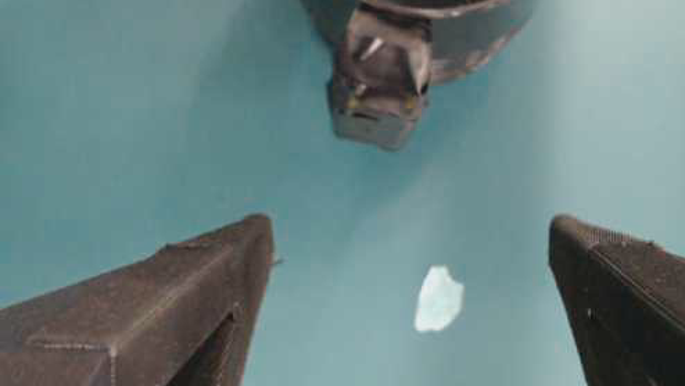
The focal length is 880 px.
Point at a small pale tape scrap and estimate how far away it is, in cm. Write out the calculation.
Location: (440, 300)
Edges: (433, 332), (447, 268)
Apparent size = sqrt((447 - 433)^2 + (332 - 268)^2) = 66 px
Real size ≈ 1.8 cm
Depth = focal length * real size / apparent size = 880 * 1.8 / 66 = 24.0 cm
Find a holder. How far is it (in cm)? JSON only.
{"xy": [472, 31], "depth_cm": 20.0}
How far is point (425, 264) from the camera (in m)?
0.245
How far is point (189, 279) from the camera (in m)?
0.119
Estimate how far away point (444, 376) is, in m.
0.240
